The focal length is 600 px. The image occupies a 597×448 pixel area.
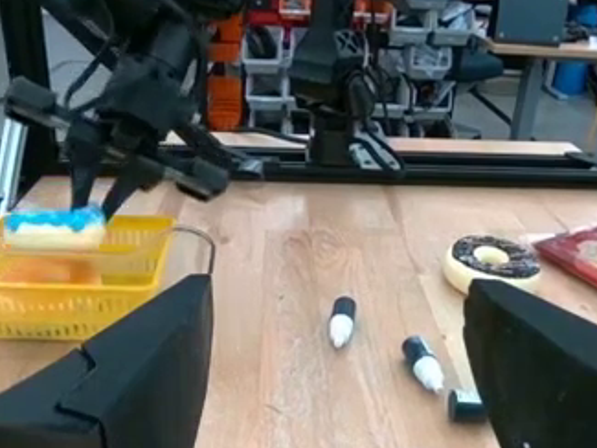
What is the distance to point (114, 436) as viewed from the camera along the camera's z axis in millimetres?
62

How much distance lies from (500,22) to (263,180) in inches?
69.00

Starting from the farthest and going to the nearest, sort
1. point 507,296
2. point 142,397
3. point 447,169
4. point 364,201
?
point 447,169 > point 364,201 > point 507,296 > point 142,397

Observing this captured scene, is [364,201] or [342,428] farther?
[364,201]

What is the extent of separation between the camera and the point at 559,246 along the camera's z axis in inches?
23.07

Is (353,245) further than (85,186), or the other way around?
(353,245)

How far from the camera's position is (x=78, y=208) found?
441 millimetres

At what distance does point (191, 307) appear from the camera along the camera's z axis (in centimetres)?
9.0

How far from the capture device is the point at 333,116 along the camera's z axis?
28.37 inches

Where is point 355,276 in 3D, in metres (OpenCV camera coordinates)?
(0.051, 0.047, 0.544)

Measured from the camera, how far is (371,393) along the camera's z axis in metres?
0.410

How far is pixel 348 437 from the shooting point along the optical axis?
0.374 meters

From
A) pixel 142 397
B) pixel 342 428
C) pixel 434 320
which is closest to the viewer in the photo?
pixel 142 397

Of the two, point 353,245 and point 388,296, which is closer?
point 388,296

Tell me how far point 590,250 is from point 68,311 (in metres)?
0.474

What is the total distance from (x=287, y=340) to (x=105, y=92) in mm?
231

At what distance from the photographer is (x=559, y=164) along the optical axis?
779 mm

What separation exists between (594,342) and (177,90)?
1.346ft

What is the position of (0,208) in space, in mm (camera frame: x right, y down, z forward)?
(-315, -16, 615)

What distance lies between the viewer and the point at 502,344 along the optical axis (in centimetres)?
9.2

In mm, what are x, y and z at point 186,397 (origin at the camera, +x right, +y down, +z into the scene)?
(-17, 25, 88)

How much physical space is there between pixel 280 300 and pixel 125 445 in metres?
0.442

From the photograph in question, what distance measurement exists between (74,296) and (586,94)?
14.066 feet
